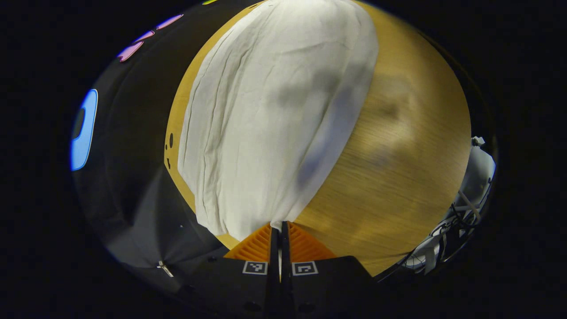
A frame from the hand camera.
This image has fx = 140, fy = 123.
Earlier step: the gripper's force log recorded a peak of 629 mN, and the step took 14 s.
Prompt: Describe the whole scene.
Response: A wide, fisheye-like view looks down on a wooden tabletop with a creased white cloth spread across it. A gripper with orange fingers and black-and-white square markers reaches in from the bottom, at the near edge of the cloth. The surroundings are dark, with a glowing blue shape on the left and some pale and metallic-looking items on the right.

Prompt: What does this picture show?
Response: It shows a gripper with orange fingers at the edge of a white cloth laid on a wooden tabletop.

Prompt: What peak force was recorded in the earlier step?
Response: The recorded peak force was 629 mN.

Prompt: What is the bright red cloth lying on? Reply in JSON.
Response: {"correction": "The cloth is white, not bright red.", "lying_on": "a wooden surface"}

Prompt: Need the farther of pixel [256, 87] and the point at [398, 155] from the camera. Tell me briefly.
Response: Pixel [256, 87], it's more distant.

